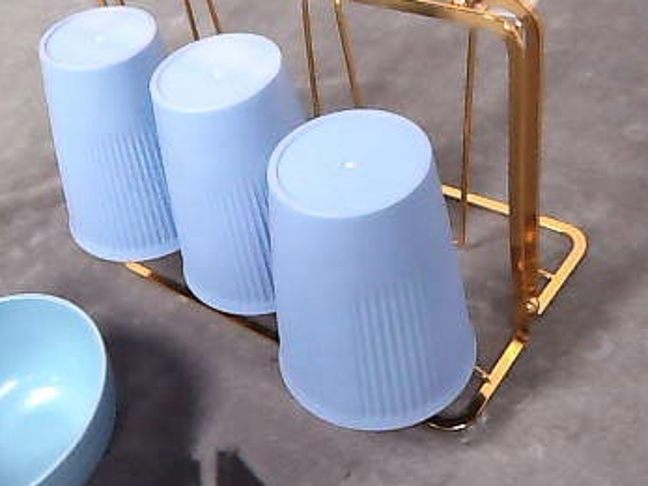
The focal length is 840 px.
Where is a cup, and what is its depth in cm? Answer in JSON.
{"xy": [378, 333], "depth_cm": 29.9}
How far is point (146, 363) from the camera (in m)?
0.449
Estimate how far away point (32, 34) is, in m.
0.711
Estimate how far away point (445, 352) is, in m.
0.313
